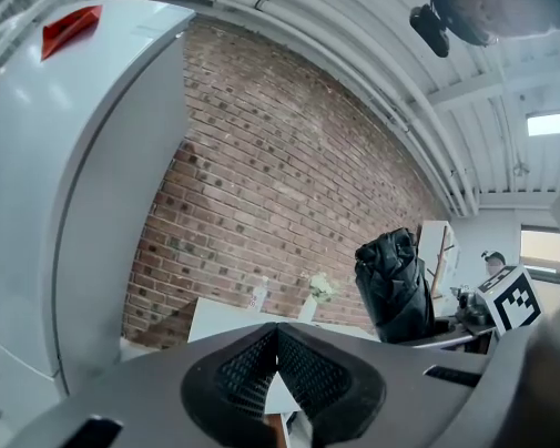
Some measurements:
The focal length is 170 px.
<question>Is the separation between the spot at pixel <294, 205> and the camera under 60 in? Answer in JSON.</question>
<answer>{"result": true}</answer>
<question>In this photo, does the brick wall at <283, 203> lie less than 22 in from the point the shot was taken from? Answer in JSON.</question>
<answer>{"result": false}</answer>
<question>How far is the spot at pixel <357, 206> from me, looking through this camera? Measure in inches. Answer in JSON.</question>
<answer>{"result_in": 44.7}</answer>
